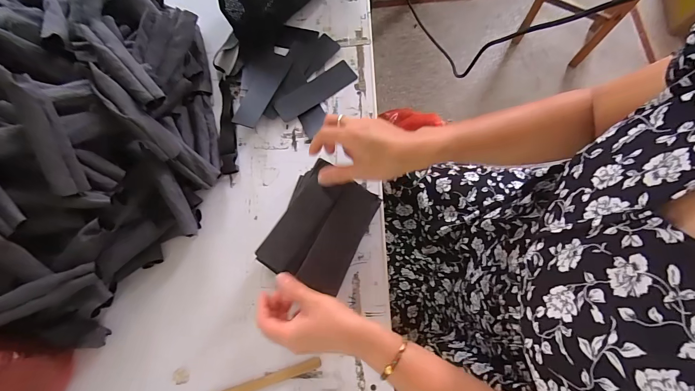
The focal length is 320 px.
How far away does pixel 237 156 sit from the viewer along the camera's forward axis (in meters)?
0.531

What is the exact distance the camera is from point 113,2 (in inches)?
20.94

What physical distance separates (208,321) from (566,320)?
44.4 centimetres

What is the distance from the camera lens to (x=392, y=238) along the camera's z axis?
697 millimetres

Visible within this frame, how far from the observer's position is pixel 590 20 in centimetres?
131.1

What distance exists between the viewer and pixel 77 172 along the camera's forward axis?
0.401 metres

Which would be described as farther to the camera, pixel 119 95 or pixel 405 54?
pixel 405 54

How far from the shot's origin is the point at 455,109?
1.383 metres

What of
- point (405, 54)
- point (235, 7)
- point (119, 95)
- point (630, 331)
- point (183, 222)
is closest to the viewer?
point (630, 331)

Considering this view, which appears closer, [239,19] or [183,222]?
[183,222]

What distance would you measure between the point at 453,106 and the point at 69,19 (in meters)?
1.266

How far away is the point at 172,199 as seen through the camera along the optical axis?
471 millimetres

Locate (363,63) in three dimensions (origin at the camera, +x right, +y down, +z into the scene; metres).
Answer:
(0.028, -0.236, 0.567)

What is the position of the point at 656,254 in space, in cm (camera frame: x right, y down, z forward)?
(19.1, 3.7, 19.7)

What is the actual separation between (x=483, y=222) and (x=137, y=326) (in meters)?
0.535

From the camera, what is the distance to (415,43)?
57.54 inches

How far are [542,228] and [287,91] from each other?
0.439m

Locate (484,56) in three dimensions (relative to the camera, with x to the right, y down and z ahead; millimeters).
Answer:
(611, -618, 1419)

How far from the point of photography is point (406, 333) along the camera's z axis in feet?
2.425

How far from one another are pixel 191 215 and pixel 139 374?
9.22 inches

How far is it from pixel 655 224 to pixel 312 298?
1.004ft

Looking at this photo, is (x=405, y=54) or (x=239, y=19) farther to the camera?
(x=405, y=54)

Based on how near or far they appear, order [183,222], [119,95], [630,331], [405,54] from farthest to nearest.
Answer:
[405,54] > [183,222] > [119,95] > [630,331]
